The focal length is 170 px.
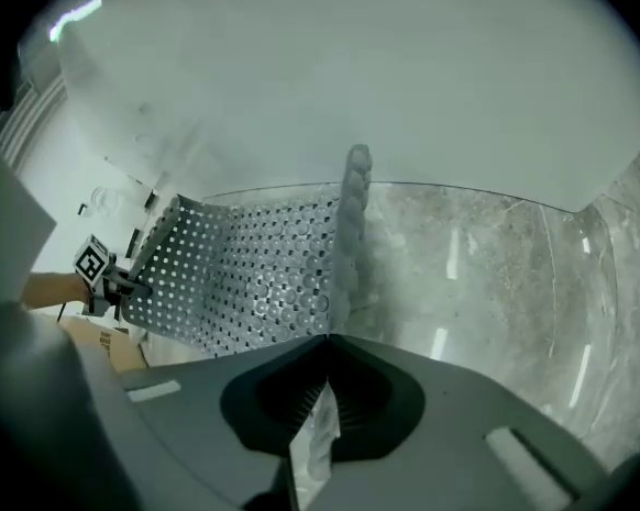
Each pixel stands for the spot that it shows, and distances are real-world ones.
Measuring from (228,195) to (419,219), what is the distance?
49.7 cm

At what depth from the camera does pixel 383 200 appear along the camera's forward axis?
22.6 cm

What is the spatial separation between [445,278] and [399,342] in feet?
0.298

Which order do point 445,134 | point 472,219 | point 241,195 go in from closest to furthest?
point 445,134, point 472,219, point 241,195

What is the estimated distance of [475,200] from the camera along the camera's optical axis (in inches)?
6.37

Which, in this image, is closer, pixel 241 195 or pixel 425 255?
pixel 425 255

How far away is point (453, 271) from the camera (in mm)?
158

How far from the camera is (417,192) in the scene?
20.5cm

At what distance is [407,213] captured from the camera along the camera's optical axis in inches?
8.02

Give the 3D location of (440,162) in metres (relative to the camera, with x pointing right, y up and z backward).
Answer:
(0.146, 0.115, -0.158)

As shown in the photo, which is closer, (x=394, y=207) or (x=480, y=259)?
(x=480, y=259)

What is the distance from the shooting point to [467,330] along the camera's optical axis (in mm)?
133

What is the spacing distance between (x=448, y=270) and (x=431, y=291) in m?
0.032

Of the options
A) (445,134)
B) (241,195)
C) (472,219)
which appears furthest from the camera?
(241,195)

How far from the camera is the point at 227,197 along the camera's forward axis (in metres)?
0.454

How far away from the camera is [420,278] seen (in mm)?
174

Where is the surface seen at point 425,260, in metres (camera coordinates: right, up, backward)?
(0.125, -0.007, -0.177)

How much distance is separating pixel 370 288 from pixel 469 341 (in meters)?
0.131

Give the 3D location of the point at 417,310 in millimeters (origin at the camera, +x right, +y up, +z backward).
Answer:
(110, -63, -166)

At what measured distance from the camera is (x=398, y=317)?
6.86 inches

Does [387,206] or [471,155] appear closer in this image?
[471,155]

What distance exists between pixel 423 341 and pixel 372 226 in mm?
159

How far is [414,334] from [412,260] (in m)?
0.087
